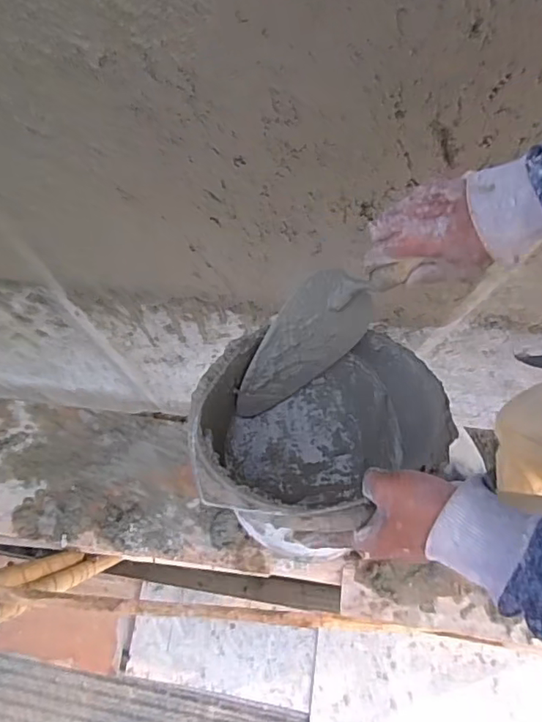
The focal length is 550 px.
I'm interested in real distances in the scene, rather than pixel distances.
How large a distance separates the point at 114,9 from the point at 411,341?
1161 millimetres

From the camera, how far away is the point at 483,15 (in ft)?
1.778

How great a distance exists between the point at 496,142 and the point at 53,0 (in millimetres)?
576

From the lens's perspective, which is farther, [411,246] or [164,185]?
[164,185]

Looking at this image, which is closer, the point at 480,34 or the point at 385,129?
the point at 480,34

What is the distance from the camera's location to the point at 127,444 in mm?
1195

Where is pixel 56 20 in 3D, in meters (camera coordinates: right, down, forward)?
(-0.243, -0.386, 0.568)

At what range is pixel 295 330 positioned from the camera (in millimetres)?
575

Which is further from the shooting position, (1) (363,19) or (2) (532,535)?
(1) (363,19)

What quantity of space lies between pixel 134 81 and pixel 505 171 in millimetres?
473

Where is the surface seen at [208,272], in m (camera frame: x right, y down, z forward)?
(-0.142, -0.202, 1.205)

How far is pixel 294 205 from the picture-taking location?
2.998 ft

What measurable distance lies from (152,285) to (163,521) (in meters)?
0.547

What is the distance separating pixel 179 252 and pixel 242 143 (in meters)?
0.406

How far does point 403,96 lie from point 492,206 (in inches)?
12.02

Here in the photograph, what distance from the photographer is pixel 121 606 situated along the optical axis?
5.030ft

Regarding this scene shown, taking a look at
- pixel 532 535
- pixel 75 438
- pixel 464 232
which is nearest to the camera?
pixel 532 535

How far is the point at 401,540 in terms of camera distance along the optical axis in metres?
0.423

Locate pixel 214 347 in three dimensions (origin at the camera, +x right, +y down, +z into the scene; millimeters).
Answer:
(-197, -52, 1859)

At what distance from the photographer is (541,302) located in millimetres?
1227

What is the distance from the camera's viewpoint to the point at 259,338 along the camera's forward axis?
22.78 inches

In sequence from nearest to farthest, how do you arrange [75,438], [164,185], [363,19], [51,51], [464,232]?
[464,232] → [363,19] → [51,51] → [164,185] → [75,438]

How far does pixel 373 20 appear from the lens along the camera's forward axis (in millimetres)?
555
